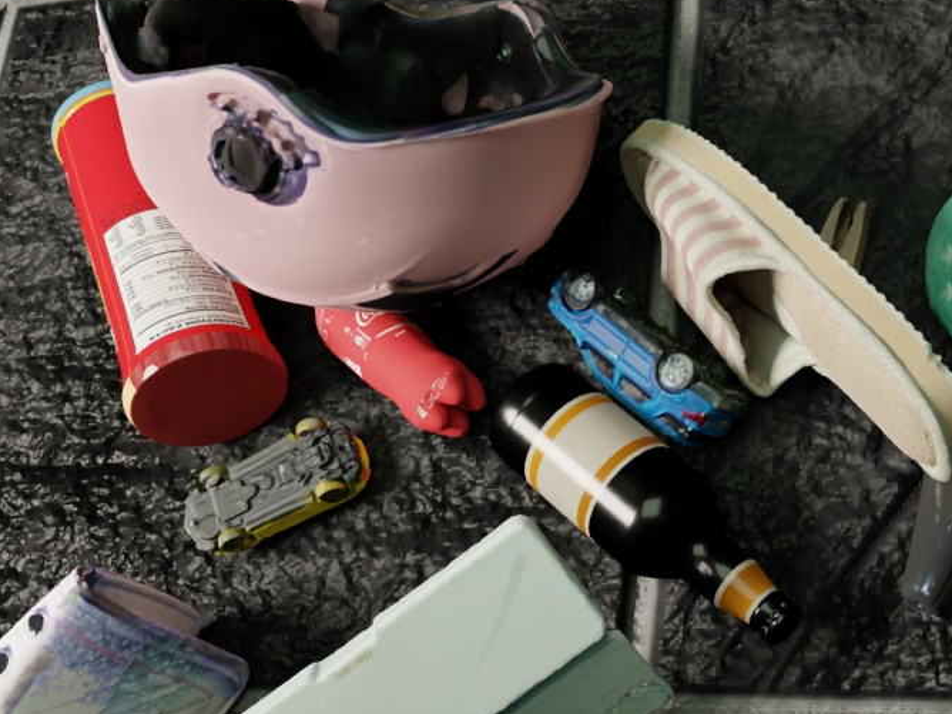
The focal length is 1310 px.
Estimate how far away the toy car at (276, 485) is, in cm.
71.3
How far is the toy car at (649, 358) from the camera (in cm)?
66.7
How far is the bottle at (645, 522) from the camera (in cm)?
63.4
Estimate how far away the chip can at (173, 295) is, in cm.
75.4
